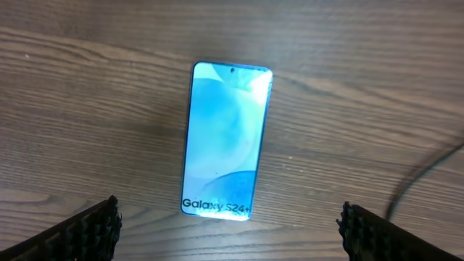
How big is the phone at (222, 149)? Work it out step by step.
Actual size ≈ 15.8 cm
Edges: (214, 218), (233, 64)
Size in pixels = sqrt((233 - 214)^2 + (218 - 64)^2) = 155 px
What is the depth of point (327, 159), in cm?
24.9
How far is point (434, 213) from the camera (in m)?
0.27
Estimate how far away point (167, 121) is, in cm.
23.7
